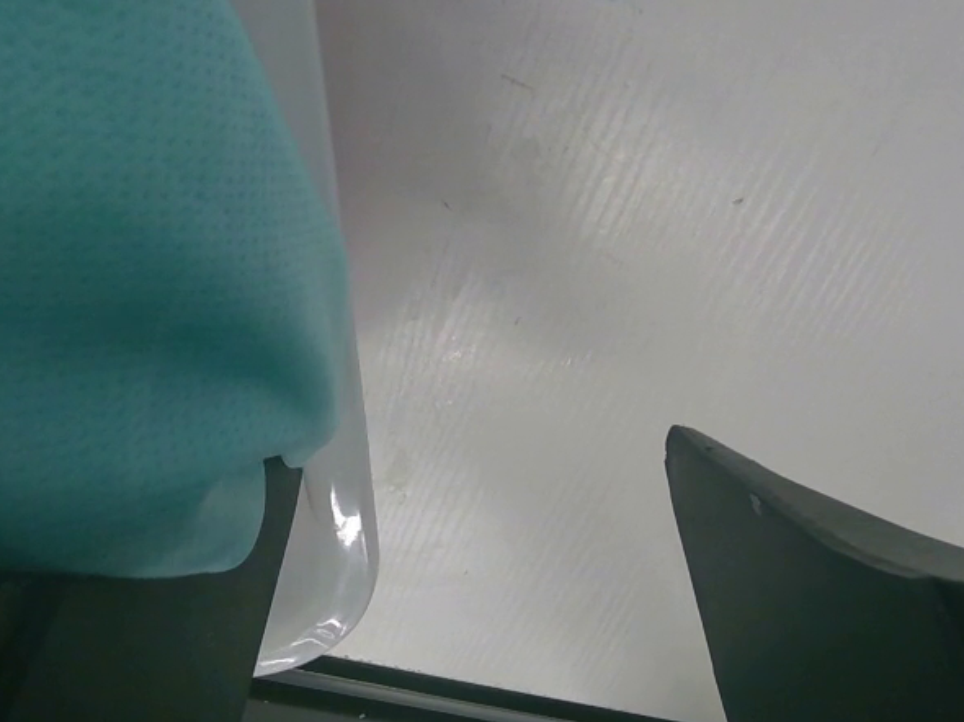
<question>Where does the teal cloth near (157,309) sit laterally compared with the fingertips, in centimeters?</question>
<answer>left: 5.0</answer>
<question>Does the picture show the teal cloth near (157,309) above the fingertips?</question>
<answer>yes</answer>
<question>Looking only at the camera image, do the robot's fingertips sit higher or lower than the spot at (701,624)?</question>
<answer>higher</answer>
